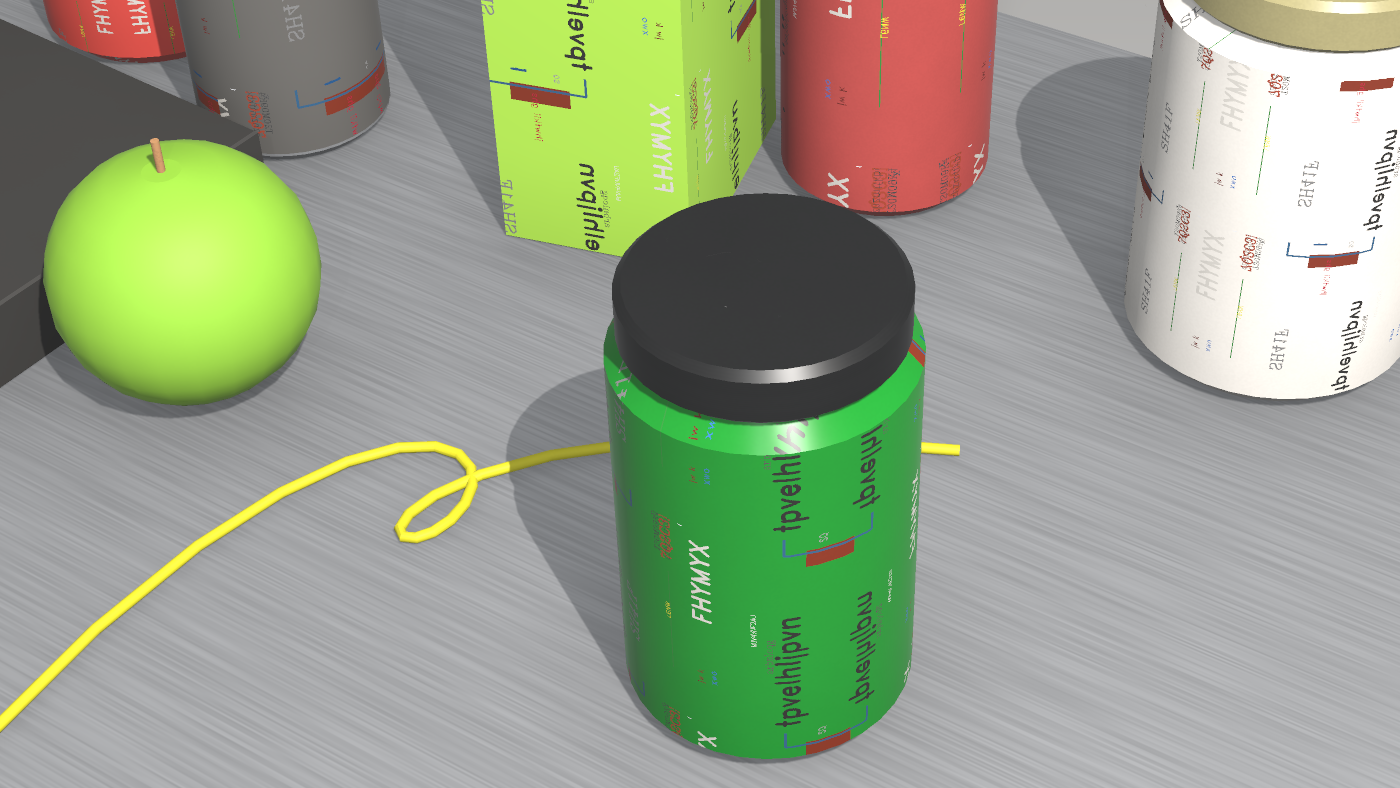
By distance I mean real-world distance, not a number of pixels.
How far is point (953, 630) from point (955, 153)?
0.609 feet

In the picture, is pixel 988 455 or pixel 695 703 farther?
pixel 988 455

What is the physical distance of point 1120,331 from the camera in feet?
2.270

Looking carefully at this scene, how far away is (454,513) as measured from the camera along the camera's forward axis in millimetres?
636

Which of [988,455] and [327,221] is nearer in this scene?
[988,455]

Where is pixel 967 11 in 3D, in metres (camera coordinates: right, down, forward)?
(0.081, -0.116, 0.691)

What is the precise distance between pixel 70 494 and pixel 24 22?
26.5 centimetres

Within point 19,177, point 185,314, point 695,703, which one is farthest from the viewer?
point 19,177

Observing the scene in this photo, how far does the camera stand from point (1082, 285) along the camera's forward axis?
709mm

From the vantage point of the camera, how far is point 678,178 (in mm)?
698

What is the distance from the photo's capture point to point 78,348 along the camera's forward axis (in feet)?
2.127

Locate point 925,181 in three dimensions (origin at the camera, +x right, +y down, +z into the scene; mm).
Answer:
(72, -67, 725)

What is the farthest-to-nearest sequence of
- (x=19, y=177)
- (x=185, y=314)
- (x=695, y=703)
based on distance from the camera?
(x=19, y=177) → (x=185, y=314) → (x=695, y=703)

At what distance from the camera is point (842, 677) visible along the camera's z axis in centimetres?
54.9

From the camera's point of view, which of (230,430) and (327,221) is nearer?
(230,430)

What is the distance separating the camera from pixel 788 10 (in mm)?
707

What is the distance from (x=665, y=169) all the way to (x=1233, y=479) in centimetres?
19.3

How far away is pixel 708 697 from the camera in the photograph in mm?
553

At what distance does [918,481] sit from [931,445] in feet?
0.369

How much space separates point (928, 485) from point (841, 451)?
147 mm

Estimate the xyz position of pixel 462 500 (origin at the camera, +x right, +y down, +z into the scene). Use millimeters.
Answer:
(-66, 30, 640)

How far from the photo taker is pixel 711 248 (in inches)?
20.45

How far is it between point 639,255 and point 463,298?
0.204m
